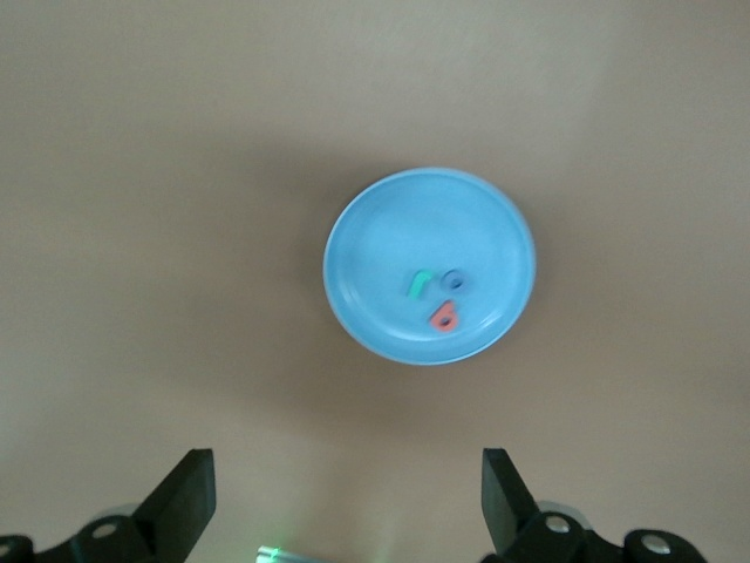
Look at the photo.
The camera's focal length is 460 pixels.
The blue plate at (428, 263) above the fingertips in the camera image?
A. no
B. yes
B

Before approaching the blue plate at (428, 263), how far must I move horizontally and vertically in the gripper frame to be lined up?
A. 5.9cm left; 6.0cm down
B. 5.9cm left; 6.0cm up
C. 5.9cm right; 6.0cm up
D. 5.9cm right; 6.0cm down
C

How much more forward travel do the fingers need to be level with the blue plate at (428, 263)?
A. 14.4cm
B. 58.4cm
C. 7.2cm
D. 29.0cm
D

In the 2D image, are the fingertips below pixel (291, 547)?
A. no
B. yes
A

